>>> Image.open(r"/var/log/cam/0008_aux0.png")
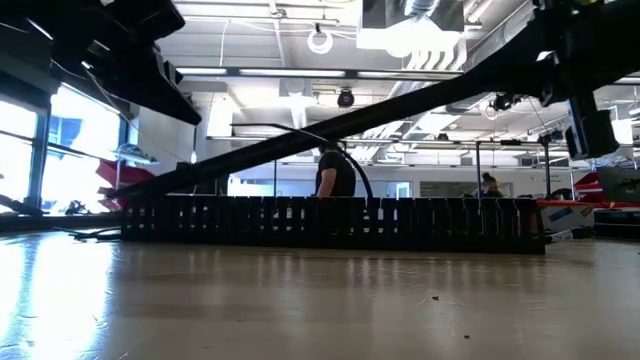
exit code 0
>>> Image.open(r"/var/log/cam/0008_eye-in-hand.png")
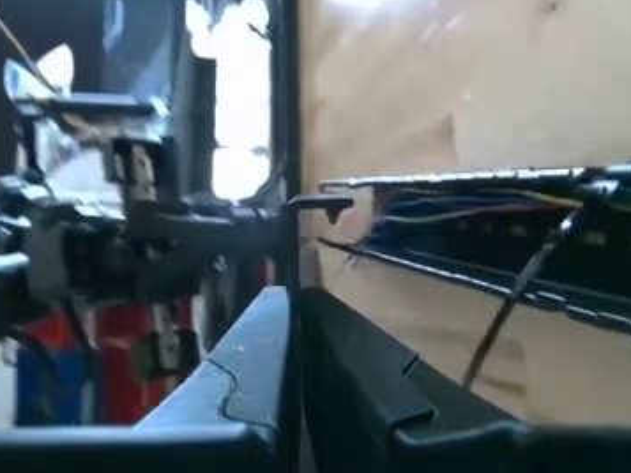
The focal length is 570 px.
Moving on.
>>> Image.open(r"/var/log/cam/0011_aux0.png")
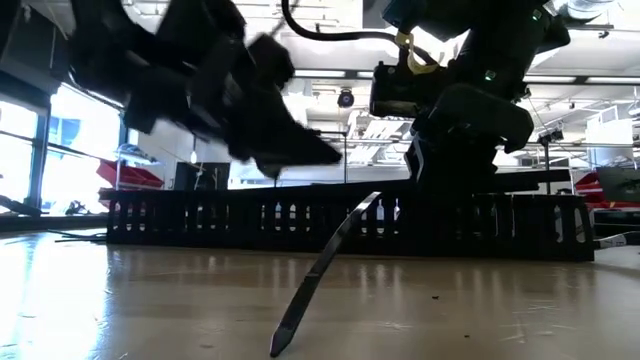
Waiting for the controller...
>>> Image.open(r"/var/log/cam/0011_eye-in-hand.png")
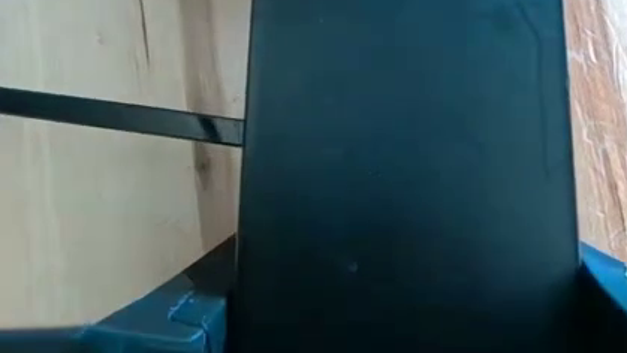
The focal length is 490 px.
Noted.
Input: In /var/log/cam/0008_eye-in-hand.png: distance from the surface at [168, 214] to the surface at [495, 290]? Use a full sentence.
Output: The distance separating the surface at [168, 214] and the surface at [495, 290] is roughly 22.9 centimeters.
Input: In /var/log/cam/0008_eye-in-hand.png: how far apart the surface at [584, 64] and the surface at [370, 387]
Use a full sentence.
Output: Measured in 3D, the distance from the surface at [584, 64] to the surface at [370, 387] is 23.7 centimeters.
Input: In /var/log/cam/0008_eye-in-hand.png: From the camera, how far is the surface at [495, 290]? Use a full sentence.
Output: The range from the camera to the surface at [495, 290] is 31.4 centimeters.
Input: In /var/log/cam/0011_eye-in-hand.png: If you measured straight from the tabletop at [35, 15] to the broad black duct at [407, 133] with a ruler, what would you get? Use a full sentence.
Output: The vector from the tabletop at [35, 15] to the broad black duct at [407, 133] has a length of 11.5 centimeters.
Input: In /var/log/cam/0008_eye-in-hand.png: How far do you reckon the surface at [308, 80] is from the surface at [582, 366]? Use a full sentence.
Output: The estimated distance from the surface at [582, 366] to the surface at [308, 80] is 46.3 centimeters.
